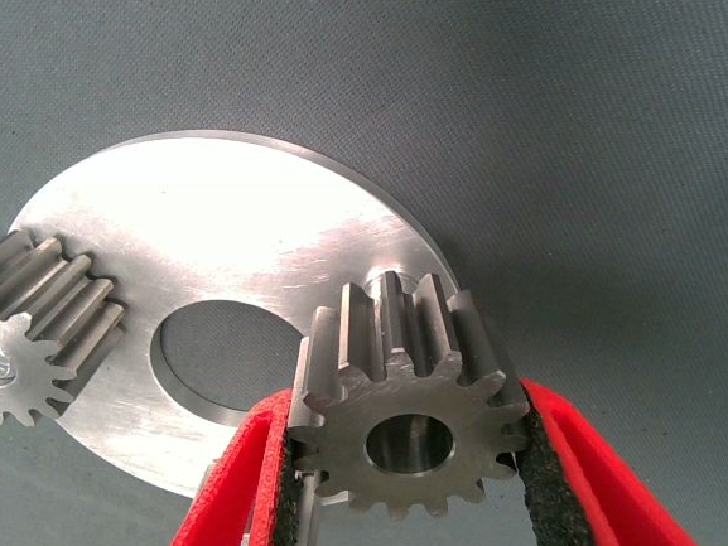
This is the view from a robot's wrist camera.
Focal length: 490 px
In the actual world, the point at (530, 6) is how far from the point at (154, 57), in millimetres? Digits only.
83
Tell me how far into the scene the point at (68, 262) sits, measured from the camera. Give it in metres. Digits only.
0.123
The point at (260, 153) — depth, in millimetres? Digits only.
112
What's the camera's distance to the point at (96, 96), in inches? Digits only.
4.5
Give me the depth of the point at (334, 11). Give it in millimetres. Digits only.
104
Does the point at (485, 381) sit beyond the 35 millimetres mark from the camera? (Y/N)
Y
